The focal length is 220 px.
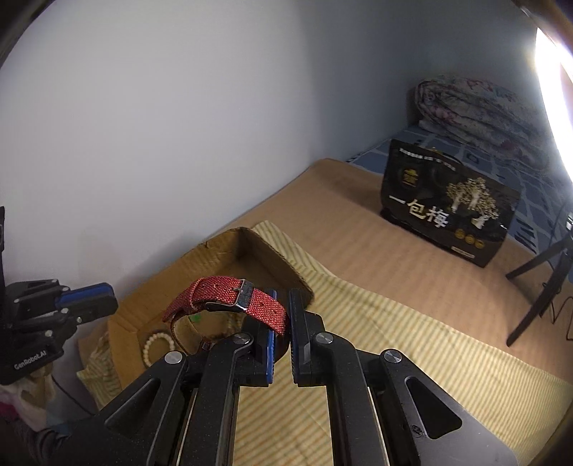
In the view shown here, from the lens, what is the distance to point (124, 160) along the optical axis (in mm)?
258

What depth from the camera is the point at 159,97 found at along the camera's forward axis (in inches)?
9.70

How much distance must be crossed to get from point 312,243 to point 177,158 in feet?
0.873

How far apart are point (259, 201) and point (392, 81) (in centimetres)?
70.1

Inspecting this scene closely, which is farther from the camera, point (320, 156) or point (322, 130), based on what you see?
point (320, 156)

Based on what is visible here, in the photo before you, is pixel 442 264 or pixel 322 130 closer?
pixel 442 264

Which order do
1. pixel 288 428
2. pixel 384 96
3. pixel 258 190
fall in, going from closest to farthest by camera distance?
1. pixel 288 428
2. pixel 258 190
3. pixel 384 96

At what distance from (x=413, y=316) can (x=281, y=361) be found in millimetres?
176

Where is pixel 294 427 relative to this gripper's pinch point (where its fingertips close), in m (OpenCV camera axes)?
(0.012, 0.166, 0.041)

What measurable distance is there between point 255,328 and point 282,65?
46.4cm

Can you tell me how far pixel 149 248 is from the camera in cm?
34.9

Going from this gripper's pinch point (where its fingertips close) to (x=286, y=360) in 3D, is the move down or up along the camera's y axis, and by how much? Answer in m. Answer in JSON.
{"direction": "down", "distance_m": 0.106}

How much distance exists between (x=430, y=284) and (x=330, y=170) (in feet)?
1.137

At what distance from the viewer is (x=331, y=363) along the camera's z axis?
67 mm

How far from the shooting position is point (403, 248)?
0.322 meters

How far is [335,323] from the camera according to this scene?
25.5cm

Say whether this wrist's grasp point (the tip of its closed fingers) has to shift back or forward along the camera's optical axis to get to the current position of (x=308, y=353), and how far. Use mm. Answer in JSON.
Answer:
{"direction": "back", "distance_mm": 55}

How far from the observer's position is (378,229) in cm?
36.1

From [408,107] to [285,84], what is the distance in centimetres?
73.9

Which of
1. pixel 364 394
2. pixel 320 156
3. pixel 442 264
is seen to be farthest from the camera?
pixel 320 156

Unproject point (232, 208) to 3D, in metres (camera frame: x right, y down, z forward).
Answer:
(-0.101, -0.061, 0.438)

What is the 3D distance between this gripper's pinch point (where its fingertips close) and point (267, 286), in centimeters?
17.6

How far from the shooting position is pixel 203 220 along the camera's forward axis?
0.405 metres

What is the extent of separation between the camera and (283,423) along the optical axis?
0.175 meters

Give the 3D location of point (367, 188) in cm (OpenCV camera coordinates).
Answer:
(18.6, -11.0, 44.7)

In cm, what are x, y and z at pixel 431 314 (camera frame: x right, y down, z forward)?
(20.0, 10.2, 23.3)

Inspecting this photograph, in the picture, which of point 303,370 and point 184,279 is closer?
point 303,370
